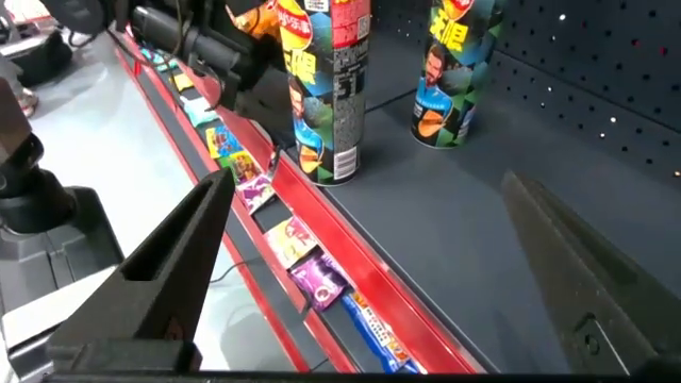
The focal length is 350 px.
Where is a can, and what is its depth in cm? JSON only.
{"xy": [322, 25], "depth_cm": 22.4}
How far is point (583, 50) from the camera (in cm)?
36.6
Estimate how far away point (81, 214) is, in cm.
54.3
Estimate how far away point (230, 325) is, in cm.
118.3
